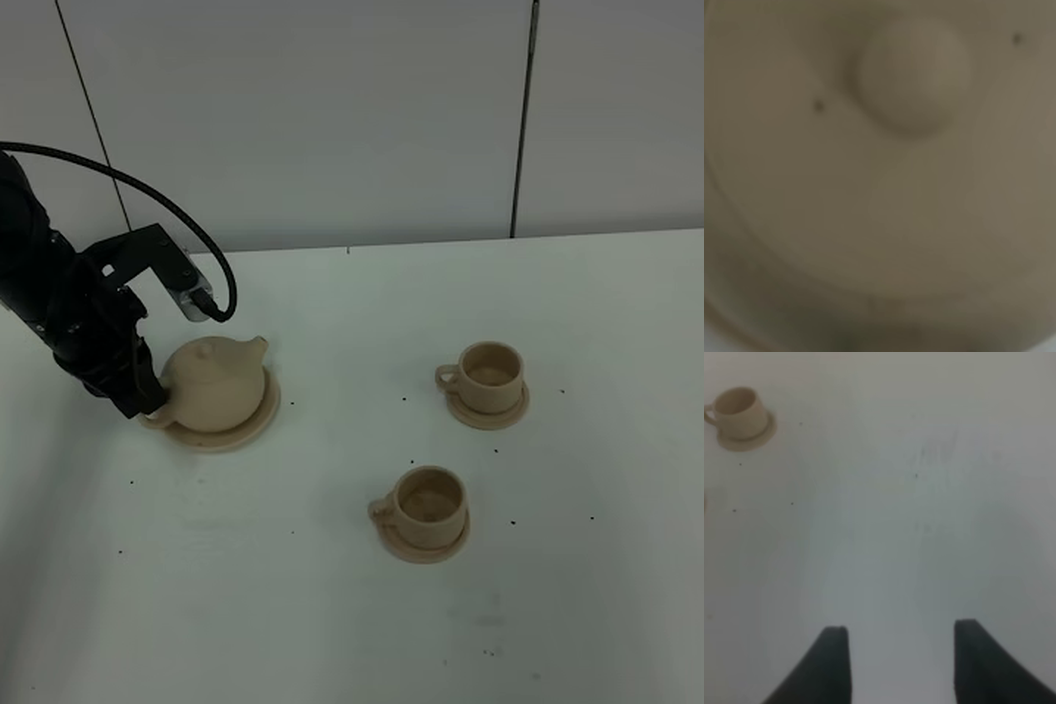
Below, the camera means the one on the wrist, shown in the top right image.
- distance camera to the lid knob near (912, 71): 15.8 centimetres.
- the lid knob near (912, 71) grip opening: 2.3 centimetres.
